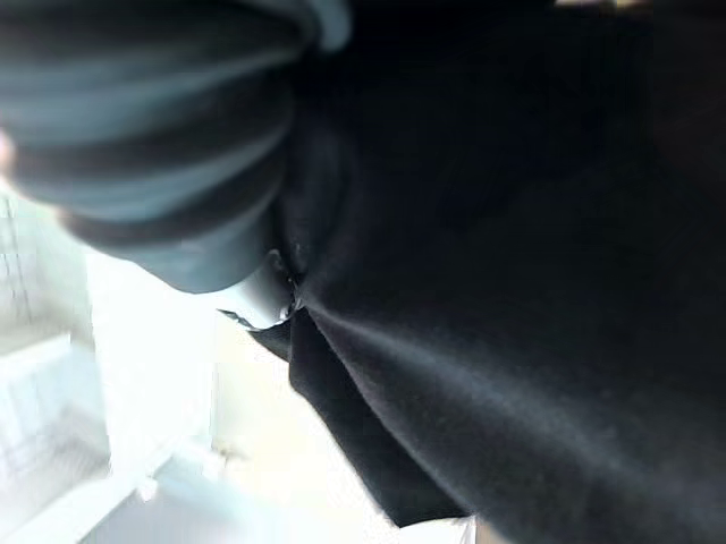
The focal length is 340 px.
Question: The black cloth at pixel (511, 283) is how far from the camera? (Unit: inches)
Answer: 2.4 inches

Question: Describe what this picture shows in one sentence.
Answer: A ribbed, dark gripper part with a pale tip is at a pinched point of dark fabric, with a bright, washed-out room behind.

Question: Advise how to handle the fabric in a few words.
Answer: Grip a fold firmly and lift gently.

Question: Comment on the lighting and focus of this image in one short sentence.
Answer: The background is overexposed and blurry, while the foreground is very dark.

